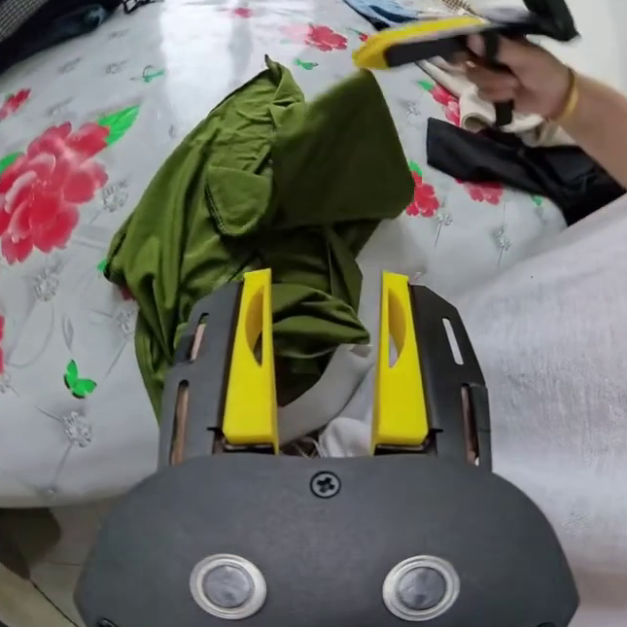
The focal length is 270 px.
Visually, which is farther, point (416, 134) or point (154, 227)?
point (416, 134)

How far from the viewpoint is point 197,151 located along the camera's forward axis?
299 mm

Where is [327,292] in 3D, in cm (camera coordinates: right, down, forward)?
(1.5, -2.3, 30.0)

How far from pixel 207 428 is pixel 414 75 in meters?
0.79

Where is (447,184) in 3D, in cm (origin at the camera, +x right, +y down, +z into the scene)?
(24.0, -22.6, 41.4)

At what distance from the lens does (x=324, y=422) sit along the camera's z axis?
30.2cm

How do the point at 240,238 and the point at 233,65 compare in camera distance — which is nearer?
the point at 240,238

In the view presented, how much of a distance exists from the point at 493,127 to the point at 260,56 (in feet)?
1.86

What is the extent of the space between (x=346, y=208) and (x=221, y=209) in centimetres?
14.4

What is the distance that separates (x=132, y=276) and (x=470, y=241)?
0.47 m

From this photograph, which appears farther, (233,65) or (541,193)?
(541,193)

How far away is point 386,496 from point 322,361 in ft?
0.68

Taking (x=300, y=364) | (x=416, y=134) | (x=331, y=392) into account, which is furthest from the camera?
(x=416, y=134)

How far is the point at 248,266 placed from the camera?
289mm

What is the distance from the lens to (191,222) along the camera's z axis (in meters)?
0.29

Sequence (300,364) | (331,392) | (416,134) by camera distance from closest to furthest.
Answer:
(300,364)
(331,392)
(416,134)

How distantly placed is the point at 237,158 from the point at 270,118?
99 millimetres

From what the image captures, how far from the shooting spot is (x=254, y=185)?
11.51 inches

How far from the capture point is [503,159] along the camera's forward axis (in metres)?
0.46

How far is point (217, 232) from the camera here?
289 millimetres

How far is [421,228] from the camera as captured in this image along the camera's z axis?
375 mm

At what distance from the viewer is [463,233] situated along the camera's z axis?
1.294ft

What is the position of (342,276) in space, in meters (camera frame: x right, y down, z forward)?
(0.032, -0.040, 0.294)
